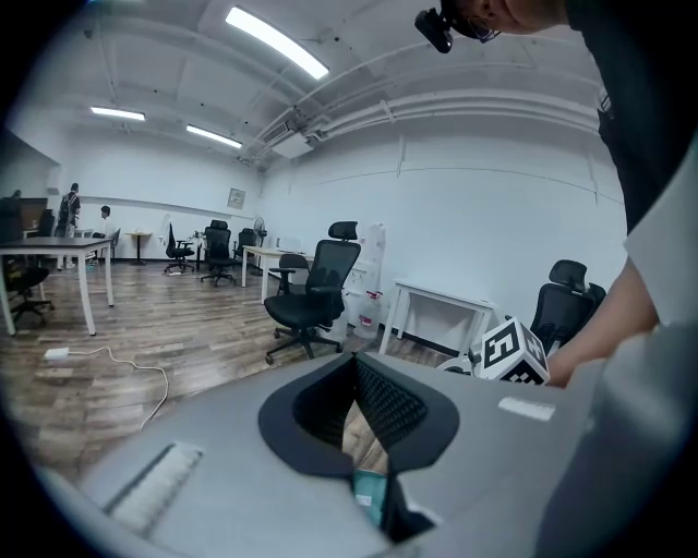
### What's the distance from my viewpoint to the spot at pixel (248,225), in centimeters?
427.8

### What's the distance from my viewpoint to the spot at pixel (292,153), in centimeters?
282.2

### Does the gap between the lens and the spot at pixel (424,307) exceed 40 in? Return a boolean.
True

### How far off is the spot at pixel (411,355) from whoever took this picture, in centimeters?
154.9

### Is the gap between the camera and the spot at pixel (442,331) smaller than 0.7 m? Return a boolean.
False

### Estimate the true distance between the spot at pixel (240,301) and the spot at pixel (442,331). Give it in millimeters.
2631

